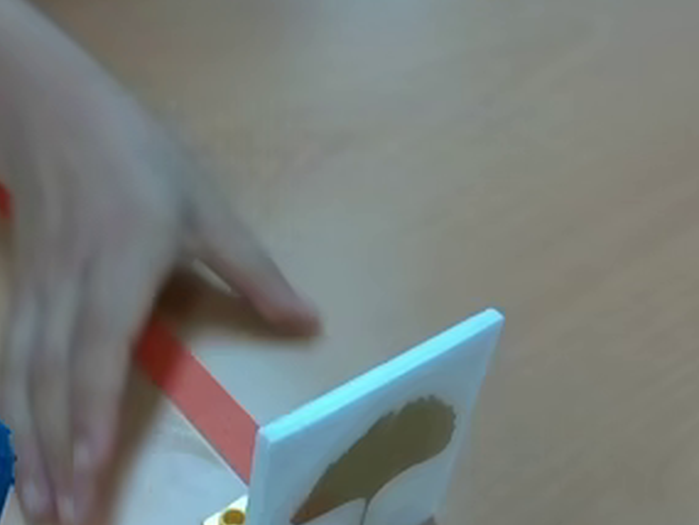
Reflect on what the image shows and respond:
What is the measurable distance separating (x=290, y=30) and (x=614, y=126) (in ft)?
0.610

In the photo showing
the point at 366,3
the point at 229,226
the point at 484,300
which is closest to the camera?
the point at 229,226

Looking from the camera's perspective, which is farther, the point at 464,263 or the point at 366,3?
the point at 366,3

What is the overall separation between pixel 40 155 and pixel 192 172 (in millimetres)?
59

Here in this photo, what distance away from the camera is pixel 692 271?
0.459 meters

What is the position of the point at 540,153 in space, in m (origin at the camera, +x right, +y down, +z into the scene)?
(0.098, -0.054, 0.510)

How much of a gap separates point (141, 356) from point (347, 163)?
0.523 feet

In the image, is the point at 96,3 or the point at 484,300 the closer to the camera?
the point at 484,300

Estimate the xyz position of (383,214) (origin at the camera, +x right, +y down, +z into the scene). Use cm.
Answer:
(1.6, -2.1, 45.6)

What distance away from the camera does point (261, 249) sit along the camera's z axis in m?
0.396

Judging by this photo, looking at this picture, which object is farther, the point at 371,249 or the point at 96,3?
the point at 96,3

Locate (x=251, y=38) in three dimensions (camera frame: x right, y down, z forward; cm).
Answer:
(-5.4, -12.2, 55.0)

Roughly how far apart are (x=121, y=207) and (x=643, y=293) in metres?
0.234

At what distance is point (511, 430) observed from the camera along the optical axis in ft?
1.216

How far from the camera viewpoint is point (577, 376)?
0.398 meters

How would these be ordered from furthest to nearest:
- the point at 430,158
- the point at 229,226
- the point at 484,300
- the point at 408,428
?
1. the point at 430,158
2. the point at 484,300
3. the point at 229,226
4. the point at 408,428

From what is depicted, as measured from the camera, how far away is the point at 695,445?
14.95 inches

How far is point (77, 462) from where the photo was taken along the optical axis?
0.322 meters

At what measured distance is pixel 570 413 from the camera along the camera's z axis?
0.382 metres

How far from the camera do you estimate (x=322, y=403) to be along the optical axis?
0.239 m

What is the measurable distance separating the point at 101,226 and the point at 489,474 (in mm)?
170

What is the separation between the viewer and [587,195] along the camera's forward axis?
1.610ft

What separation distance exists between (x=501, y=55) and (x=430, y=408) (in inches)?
13.52
